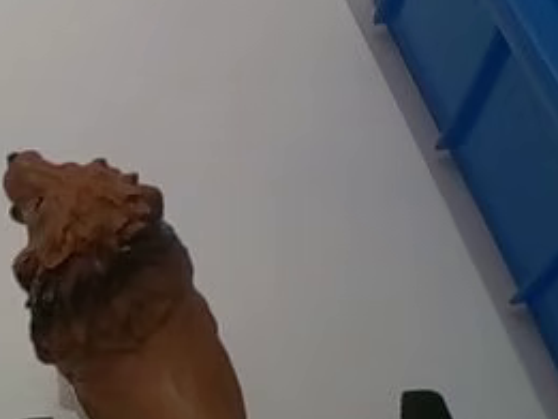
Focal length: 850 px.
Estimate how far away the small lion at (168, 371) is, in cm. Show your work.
True span ≈ 2.6 cm
Edges: (84, 407), (222, 349)
Span in pixels = √((222 - 84)² + (407 - 349)²) = 150 px
Depth = focal length · true span / span in pixels = 850 · 2.6 / 150 = 14.7 cm
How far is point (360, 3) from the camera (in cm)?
25.6
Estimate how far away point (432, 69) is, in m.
0.225
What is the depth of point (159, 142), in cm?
22.7
